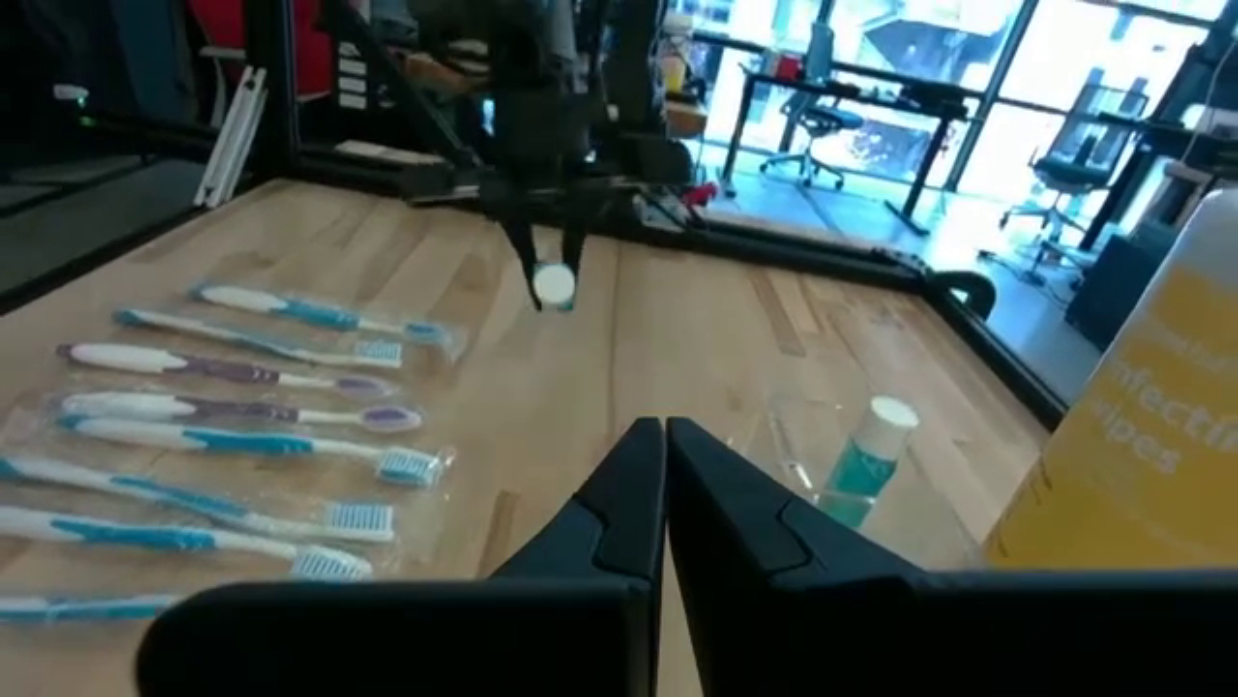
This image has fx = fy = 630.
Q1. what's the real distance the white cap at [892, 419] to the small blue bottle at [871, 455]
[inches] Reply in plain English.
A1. The 3D distance between the white cap at [892, 419] and the small blue bottle at [871, 455] comes to 0.8 in.

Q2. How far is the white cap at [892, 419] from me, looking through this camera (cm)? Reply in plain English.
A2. Measured from the camera, the white cap at [892, 419] is 27.4 cm away.

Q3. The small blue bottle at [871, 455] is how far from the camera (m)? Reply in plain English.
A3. The depth of the small blue bottle at [871, 455] is 0.281 m.

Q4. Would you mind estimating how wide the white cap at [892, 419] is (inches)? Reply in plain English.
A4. The real width of the white cap at [892, 419] is roughly 0.8 in.

